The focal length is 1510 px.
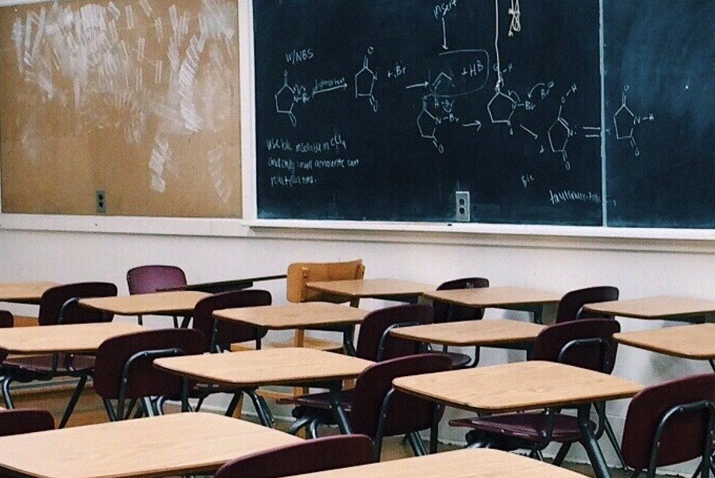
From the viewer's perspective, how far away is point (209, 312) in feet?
20.8

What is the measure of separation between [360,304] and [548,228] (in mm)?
1280

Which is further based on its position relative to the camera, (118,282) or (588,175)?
(118,282)

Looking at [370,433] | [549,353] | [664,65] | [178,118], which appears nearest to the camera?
[370,433]

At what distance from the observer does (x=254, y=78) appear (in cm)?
873

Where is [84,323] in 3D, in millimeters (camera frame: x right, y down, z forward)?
(-1143, 353, 6295)

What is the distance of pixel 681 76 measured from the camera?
21.7 ft

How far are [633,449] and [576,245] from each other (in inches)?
125

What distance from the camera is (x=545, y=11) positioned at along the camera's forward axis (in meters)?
7.15

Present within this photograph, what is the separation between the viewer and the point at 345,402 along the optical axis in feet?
18.2

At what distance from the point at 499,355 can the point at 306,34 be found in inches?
87.8

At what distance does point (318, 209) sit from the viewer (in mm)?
8357

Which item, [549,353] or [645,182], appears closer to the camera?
[549,353]

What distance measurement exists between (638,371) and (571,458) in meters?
0.49

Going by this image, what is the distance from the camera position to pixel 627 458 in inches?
155

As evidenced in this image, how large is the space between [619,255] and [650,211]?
0.26m

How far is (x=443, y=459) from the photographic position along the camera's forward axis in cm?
307

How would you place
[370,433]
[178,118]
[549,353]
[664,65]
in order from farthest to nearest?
1. [178,118]
2. [664,65]
3. [549,353]
4. [370,433]

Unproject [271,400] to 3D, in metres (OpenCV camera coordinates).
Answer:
(-0.46, 0.86, 7.98)

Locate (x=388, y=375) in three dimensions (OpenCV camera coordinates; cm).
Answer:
(9, 40, 438)

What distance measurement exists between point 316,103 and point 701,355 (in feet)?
12.9

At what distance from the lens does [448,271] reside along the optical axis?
302 inches

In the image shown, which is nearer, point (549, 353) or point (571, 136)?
point (549, 353)
